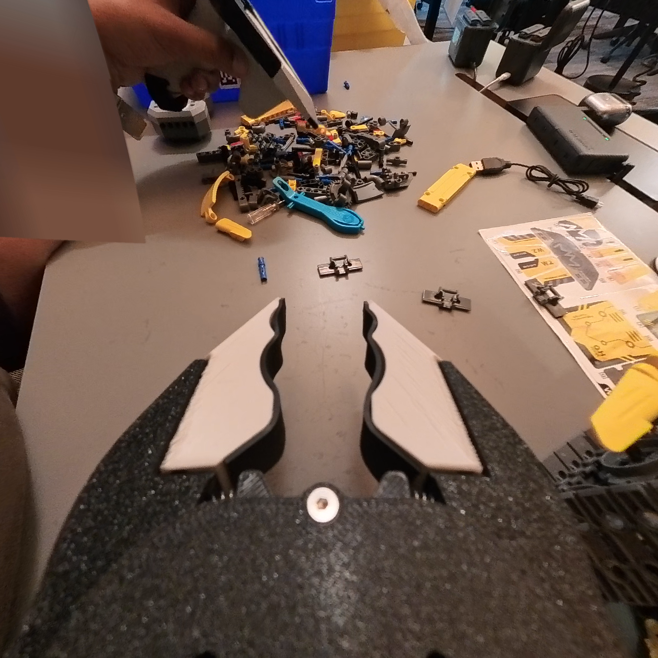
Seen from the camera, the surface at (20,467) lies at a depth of 15.7cm.
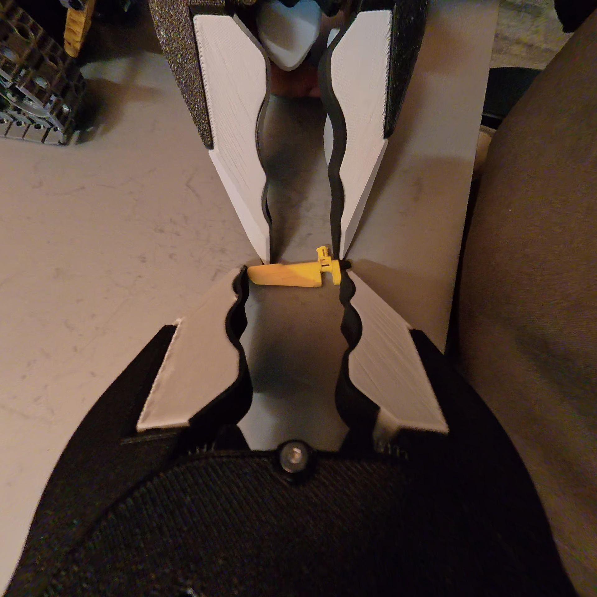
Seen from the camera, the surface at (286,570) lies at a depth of 3.8cm.
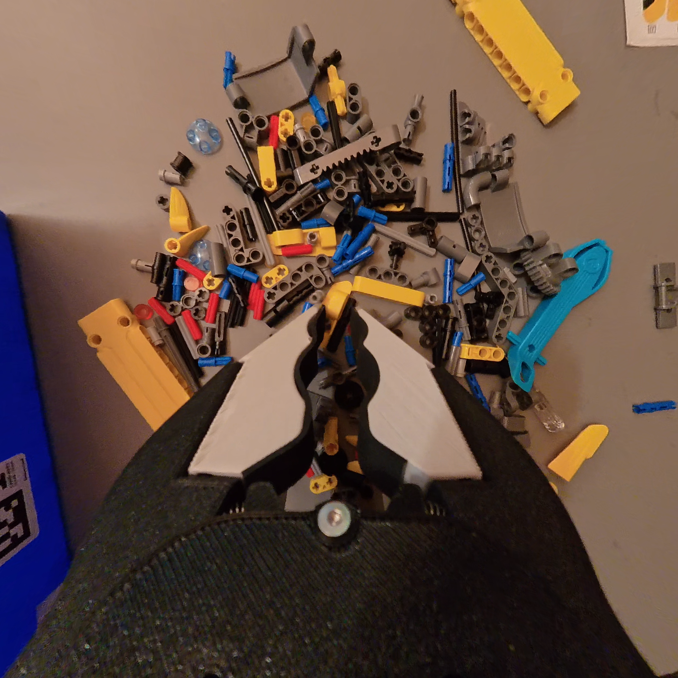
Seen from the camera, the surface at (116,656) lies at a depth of 3.8cm.
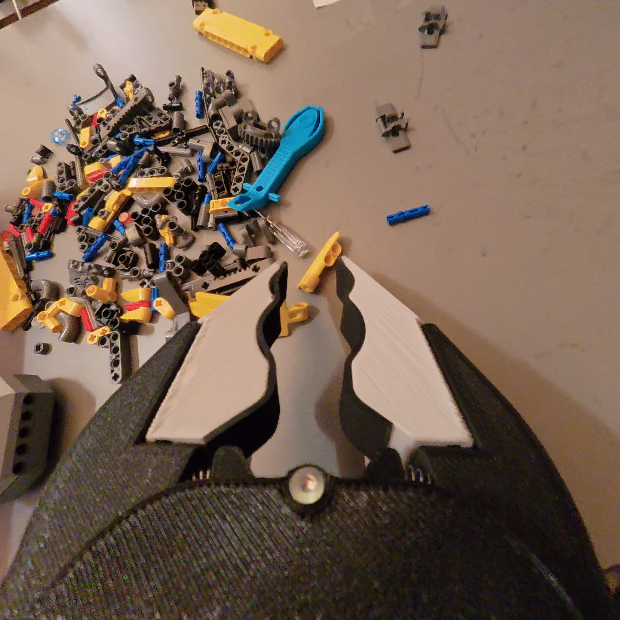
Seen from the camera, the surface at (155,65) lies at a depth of 25.4cm.
